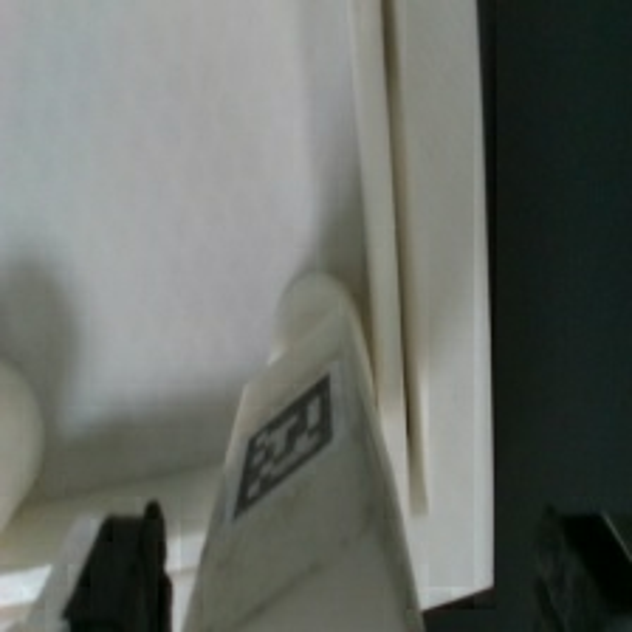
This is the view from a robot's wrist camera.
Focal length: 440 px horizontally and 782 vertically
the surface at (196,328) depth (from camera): 15.2 cm
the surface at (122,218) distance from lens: 14.5 cm
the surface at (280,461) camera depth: 8.6 cm
